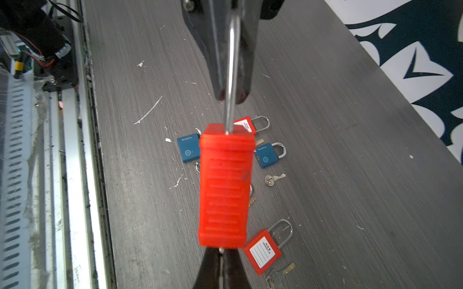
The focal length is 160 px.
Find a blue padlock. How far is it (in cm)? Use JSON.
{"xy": [267, 158], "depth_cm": 30.4}
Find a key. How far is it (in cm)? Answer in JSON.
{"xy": [275, 277], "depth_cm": 24.6}
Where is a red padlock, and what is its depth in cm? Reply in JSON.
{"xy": [262, 251], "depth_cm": 24.2}
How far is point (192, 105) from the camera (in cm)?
34.5
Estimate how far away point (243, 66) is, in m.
0.070
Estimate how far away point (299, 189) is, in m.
0.303
